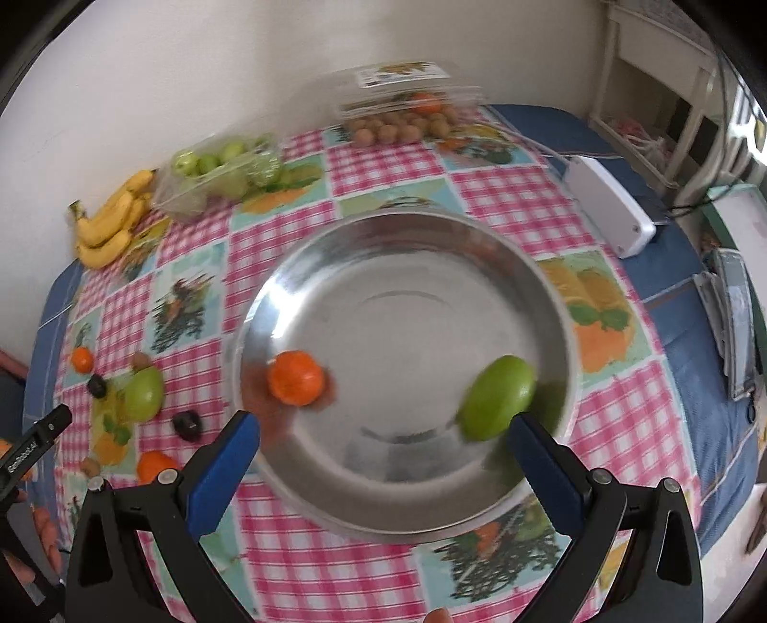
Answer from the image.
**would the small orange at (294, 375) be more than 2.3 inches across
Return a boolean.**
False

**Can you tell me whether the green fruit at (502, 390) or the metal plate is closer to the camera? Reply in plain English.**
From the camera's viewpoint, the closer of the green fruit at (502, 390) and the metal plate is the green fruit.

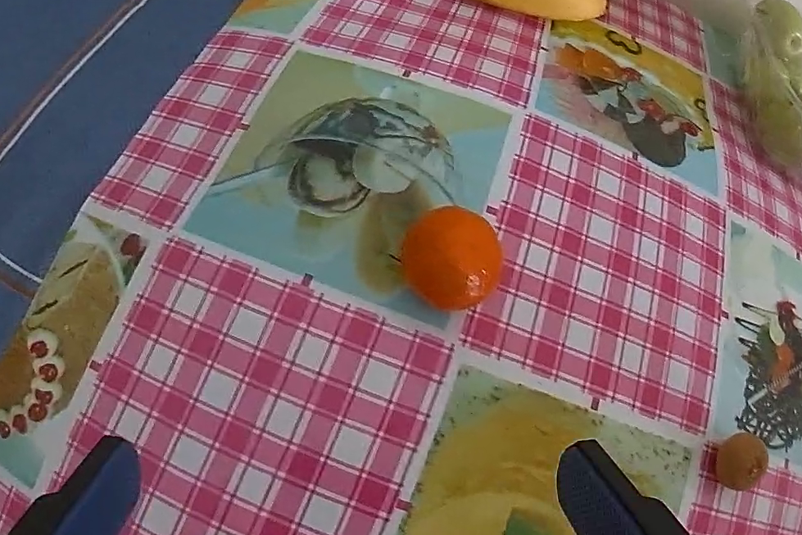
**would the orange at (451, 257) be more than 3 inches across
Return a boolean.**
False

